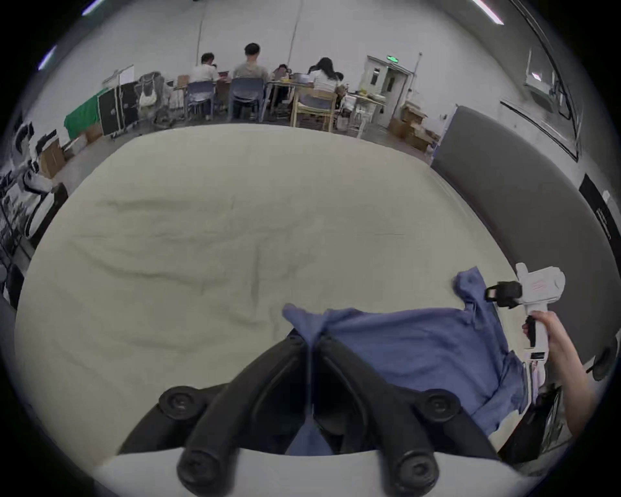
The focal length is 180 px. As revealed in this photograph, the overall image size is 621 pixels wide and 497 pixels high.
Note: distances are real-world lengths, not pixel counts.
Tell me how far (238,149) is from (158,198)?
332 millimetres

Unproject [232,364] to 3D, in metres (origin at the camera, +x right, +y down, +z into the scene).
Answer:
(-0.097, 0.142, 0.185)

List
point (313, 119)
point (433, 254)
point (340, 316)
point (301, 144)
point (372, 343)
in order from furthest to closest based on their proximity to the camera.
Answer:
point (313, 119) → point (301, 144) → point (433, 254) → point (340, 316) → point (372, 343)

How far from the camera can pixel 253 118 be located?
2504mm

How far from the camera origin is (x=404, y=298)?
0.962 feet

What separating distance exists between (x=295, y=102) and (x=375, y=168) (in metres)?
2.241

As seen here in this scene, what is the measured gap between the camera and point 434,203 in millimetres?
578

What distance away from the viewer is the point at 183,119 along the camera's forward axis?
8.309ft

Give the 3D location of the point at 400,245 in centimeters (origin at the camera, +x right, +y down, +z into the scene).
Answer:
(20.1, -0.8, 38.0)

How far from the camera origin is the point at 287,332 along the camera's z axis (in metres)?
0.226

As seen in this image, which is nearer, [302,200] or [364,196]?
[302,200]

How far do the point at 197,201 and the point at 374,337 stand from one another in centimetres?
41.5

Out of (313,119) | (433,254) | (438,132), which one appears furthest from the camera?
(438,132)

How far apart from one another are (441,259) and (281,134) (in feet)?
2.615

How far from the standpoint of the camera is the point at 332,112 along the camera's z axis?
2.112 meters

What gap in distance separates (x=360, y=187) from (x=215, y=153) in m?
0.487

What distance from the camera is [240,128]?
735 mm

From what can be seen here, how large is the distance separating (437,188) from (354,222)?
0.623 meters

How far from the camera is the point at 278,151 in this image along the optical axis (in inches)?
22.83

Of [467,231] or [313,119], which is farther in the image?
[313,119]

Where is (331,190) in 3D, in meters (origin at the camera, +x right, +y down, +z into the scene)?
(0.055, -0.156, 0.465)

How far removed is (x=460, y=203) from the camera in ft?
2.204

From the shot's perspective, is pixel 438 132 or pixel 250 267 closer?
pixel 250 267
